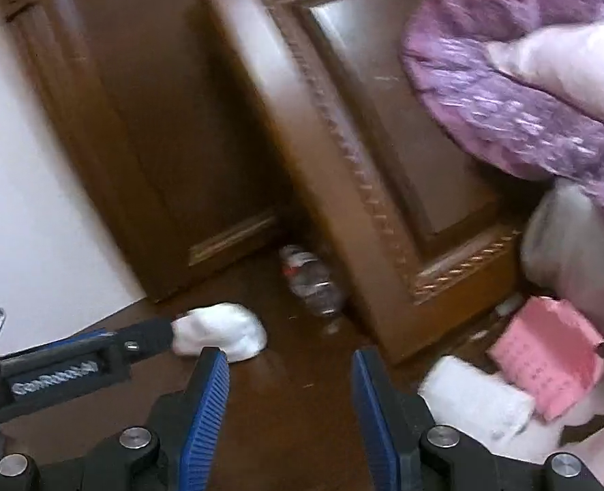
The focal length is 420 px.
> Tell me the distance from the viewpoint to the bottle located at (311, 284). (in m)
0.323 metres, roughly.
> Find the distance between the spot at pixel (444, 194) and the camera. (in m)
Roughly 0.308 metres.
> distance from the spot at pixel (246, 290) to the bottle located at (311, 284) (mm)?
Around 101 millimetres.
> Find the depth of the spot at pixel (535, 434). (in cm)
I'd say 22.2 centimetres.
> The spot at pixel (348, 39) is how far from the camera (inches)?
11.7 inches or so.
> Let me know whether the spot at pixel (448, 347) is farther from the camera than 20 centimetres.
Yep.
